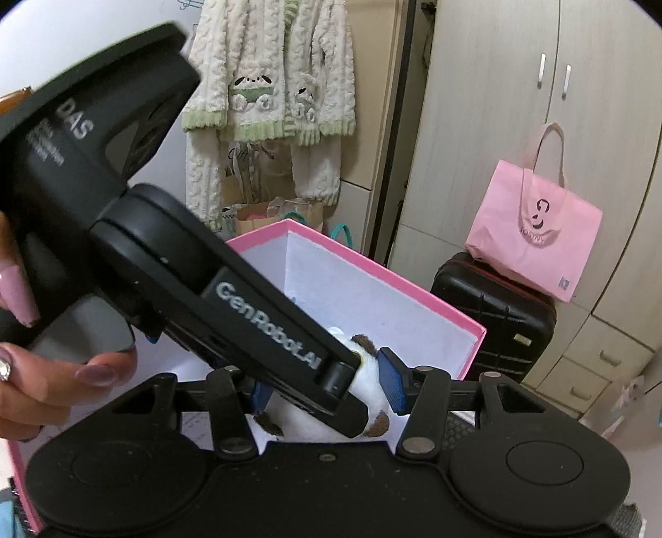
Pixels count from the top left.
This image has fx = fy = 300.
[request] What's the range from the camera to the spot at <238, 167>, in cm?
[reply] 132.3 centimeters.
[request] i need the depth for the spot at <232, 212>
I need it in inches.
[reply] 42.5 inches.
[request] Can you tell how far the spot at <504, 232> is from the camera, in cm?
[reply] 66.3 centimeters.
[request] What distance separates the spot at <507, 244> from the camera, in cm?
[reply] 66.3 centimeters.
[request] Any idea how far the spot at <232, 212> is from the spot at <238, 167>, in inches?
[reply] 15.0 inches.
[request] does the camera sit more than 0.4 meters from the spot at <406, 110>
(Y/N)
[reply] Y.
